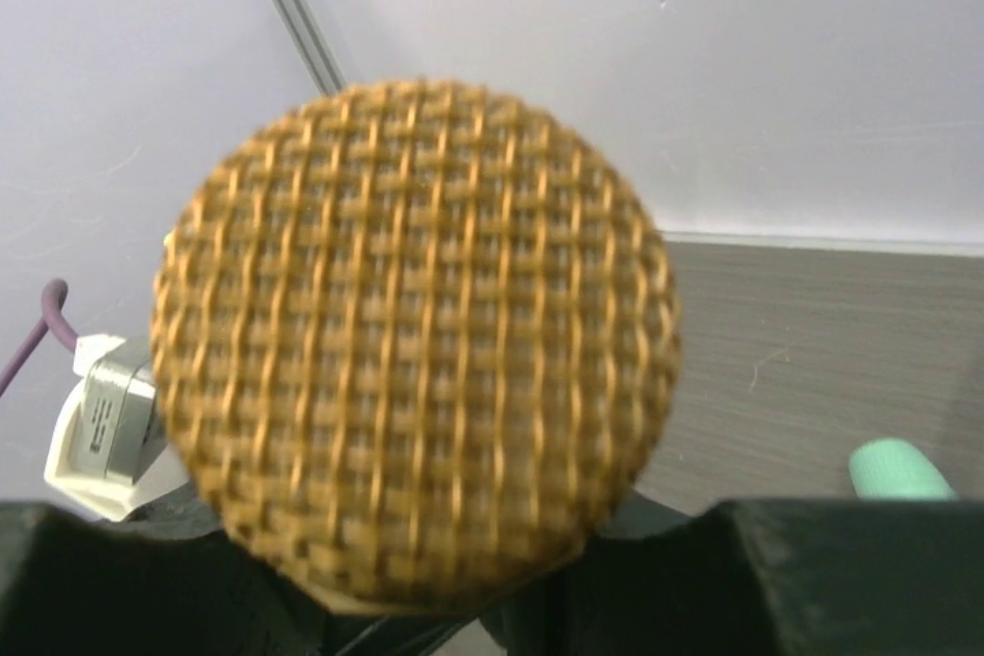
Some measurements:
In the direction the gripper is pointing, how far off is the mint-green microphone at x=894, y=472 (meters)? Estimated 0.064 m.
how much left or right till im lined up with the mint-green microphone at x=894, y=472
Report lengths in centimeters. From here, 25.9 cm right.
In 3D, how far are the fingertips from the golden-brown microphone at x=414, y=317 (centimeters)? 9.2 cm, roughly.
